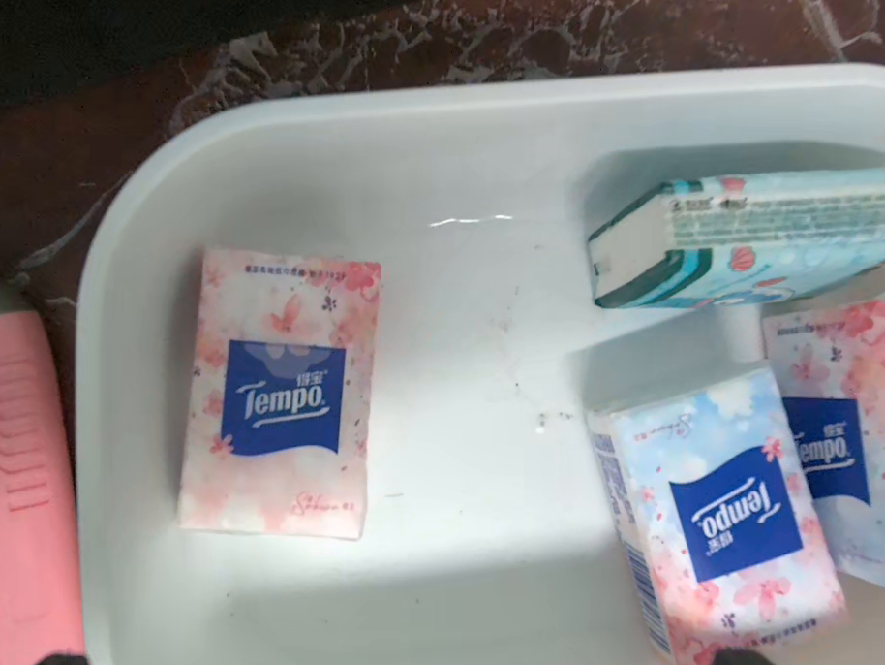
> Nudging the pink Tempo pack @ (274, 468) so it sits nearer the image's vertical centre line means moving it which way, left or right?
right
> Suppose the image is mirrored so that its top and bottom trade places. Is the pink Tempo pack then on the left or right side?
left
